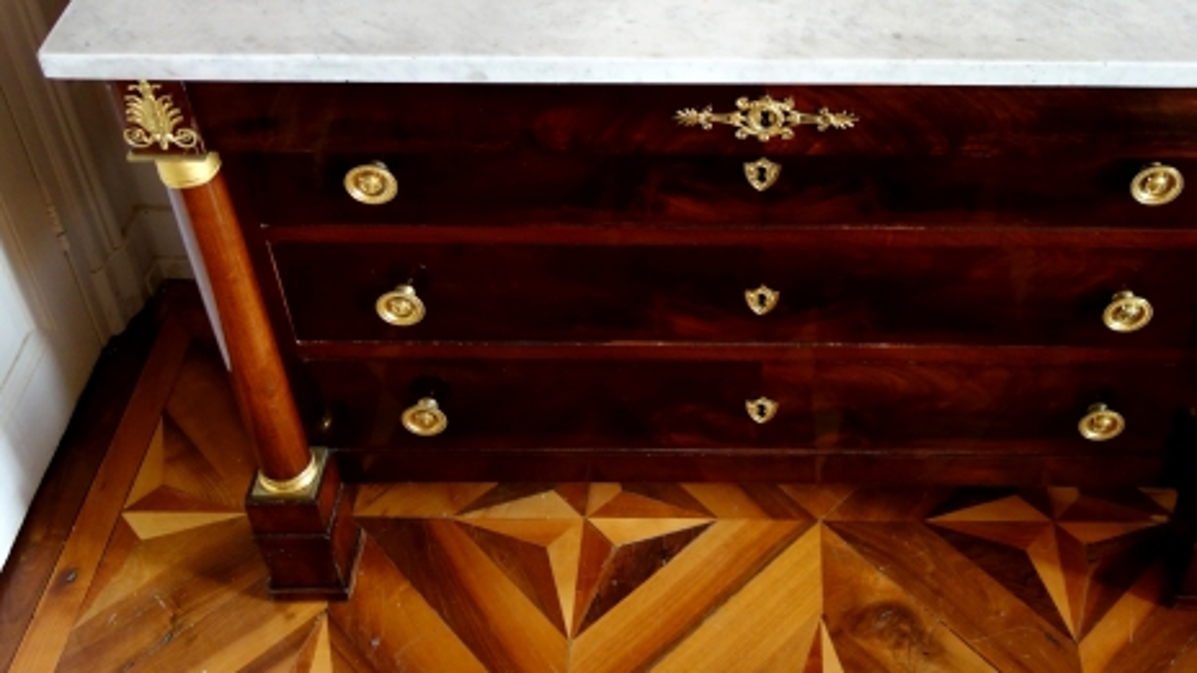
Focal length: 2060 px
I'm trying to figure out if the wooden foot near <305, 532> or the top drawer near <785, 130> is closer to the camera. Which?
top drawer
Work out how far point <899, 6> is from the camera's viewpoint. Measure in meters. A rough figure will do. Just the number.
1.8
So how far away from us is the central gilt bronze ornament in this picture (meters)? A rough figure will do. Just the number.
1.8
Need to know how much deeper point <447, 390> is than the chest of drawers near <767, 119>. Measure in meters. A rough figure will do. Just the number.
0.3
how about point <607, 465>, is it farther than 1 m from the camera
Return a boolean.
True
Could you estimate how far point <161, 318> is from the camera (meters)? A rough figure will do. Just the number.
2.6
